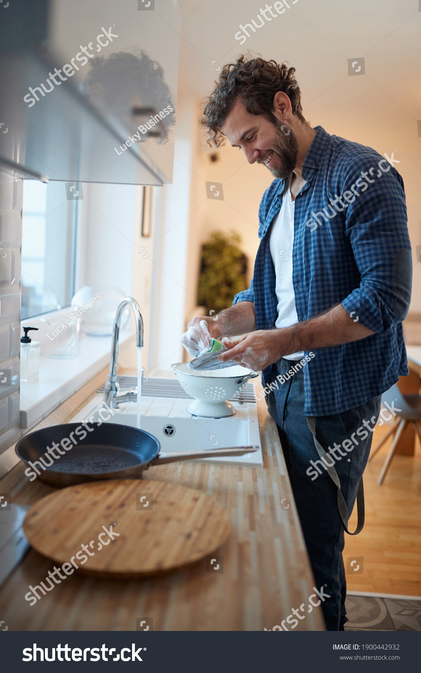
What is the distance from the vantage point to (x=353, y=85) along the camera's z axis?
329cm

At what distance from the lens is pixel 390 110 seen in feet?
12.4

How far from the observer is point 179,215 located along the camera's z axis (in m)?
3.62

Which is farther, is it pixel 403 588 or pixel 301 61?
pixel 301 61

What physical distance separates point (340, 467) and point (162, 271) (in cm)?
277

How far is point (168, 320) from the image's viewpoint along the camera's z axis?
12.3 ft

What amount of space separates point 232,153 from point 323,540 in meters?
4.09

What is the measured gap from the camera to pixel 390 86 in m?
3.38

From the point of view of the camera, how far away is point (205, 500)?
0.74 meters

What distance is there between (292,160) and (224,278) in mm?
3307

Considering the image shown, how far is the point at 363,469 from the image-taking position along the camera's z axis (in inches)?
49.6

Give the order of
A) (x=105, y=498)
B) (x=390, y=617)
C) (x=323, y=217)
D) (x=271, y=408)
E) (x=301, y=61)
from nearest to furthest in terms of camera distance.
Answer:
(x=105, y=498) → (x=323, y=217) → (x=271, y=408) → (x=390, y=617) → (x=301, y=61)

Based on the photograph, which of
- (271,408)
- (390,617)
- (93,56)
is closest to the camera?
(93,56)

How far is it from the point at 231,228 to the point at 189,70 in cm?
185

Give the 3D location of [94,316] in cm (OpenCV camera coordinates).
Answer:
(-50, -9, 208)

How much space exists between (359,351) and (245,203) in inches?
150

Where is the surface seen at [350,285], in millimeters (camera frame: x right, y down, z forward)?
(326, -119, 1117)

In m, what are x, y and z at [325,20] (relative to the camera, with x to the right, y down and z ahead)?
(0.61, -1.67, 2.54)

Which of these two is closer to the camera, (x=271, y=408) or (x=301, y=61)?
(x=271, y=408)

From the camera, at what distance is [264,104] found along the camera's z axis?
119cm

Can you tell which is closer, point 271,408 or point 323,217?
point 323,217

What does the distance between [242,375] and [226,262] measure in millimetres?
3260

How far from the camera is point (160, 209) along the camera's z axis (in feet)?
12.0
